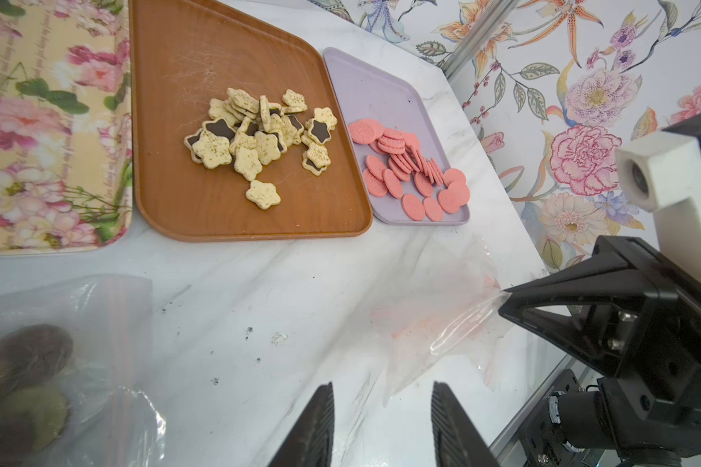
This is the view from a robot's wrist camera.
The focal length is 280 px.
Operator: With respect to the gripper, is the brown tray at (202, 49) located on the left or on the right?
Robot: Left
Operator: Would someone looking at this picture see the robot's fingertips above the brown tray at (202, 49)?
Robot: No
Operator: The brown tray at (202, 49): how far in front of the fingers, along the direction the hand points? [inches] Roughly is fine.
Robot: 12 in
